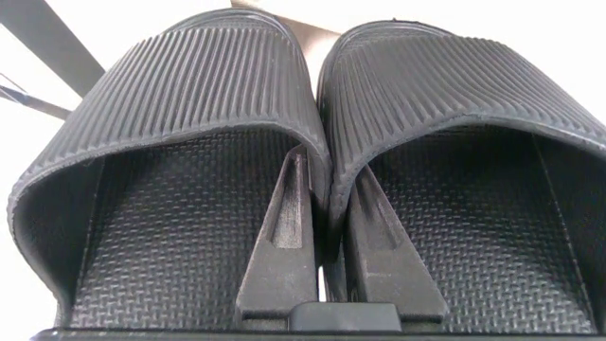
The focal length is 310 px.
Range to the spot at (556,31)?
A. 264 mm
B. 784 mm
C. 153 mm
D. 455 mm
D
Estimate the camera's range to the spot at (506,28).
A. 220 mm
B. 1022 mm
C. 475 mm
C
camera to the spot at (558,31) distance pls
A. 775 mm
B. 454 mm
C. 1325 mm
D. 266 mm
B
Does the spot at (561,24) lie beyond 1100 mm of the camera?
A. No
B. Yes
A
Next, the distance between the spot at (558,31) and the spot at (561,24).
11 mm
